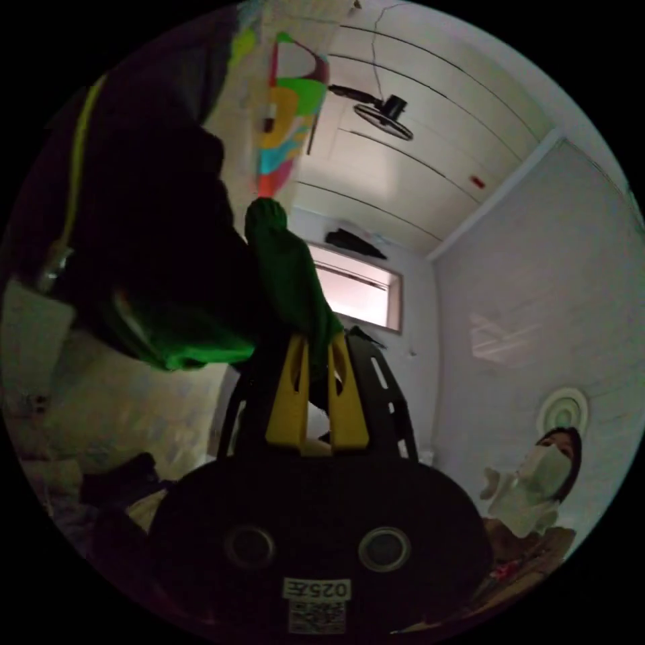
From the lens, the point at (385, 349) is about 7.6 ft away.
The point at (402, 383) is at a depth of 7.3 ft.
Straight-line distance, the point at (385, 349) to the point at (402, 383): 1.6 ft.
